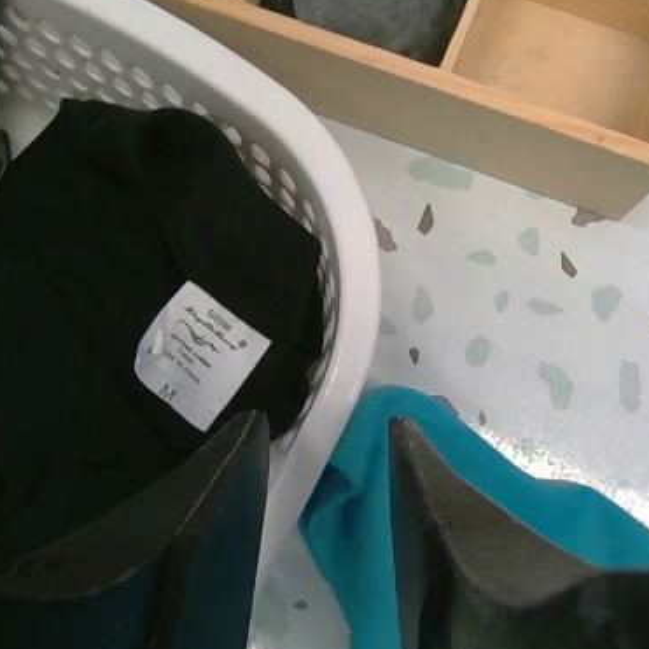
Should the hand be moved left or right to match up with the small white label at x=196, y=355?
I'm going with left.
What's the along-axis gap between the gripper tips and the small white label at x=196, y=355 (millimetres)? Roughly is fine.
I'd say 36 mm.
